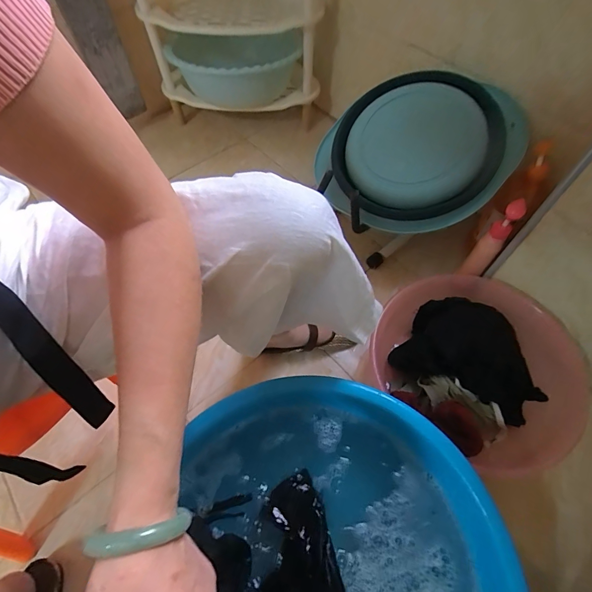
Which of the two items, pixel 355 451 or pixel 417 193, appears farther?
pixel 417 193

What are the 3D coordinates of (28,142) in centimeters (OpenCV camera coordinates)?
(-13.8, -7.9, 17.9)

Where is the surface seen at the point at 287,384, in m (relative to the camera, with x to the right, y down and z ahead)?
(-0.014, 0.138, 0.542)

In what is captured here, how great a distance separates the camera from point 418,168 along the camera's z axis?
2.261 ft

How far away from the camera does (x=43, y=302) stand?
13.51 inches

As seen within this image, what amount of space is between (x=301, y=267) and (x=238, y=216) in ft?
0.227

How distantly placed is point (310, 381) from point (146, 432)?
0.334 metres

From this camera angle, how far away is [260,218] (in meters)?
0.289

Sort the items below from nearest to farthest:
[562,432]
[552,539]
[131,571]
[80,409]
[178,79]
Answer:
[131,571] < [80,409] < [562,432] < [552,539] < [178,79]

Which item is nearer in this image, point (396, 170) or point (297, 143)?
point (396, 170)

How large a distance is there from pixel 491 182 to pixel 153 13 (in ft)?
2.880

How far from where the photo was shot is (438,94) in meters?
0.726

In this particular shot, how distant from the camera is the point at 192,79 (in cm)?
93.1

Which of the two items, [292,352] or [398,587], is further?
[292,352]

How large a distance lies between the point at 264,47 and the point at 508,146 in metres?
0.699

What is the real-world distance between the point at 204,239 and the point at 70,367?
216mm

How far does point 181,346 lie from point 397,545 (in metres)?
0.432

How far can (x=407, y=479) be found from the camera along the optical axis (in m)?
0.512

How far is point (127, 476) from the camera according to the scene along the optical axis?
23.0cm

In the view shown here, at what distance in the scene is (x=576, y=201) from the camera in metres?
0.538

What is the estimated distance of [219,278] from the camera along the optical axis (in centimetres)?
30.8

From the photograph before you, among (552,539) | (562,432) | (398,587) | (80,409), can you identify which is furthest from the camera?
(552,539)

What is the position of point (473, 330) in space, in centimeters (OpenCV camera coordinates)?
(33.2, 6.5, 65.1)
